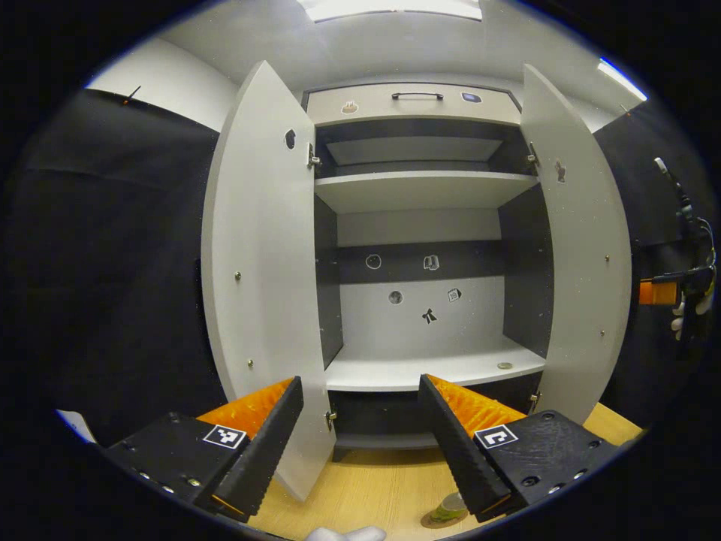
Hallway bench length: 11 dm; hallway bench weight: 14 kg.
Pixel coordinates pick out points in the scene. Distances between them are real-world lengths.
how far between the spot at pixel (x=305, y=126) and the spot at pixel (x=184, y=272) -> ~72.6 cm
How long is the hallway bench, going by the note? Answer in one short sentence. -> The hallway bench is 11 dm long.
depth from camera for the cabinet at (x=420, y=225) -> ~64.0 cm
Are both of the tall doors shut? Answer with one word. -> No
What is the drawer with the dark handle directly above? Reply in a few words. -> The cabinet's open shelves
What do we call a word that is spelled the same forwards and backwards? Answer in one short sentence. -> It is called a palindrome.
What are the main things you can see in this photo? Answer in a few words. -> An open cabinet, stickers, gripper jaws, black curtains
